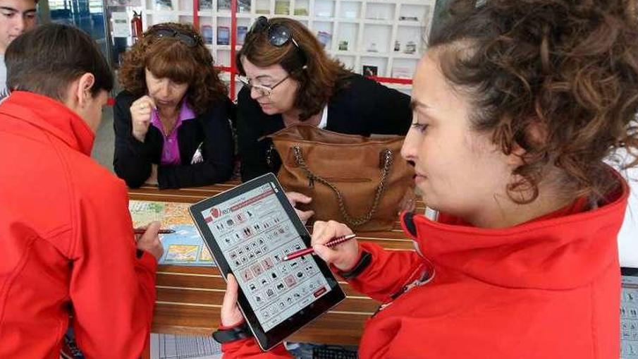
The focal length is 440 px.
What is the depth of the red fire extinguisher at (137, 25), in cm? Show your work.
Endpoints: (134, 10), (137, 39)
Physical size ≈ 27.3 cm
Apparent size = √((137 - 134)² + (39 - 10)²) = 29 px
Depth = focal length × physical size / apparent size = 440 × 27.3 / 29 = 414.2 cm
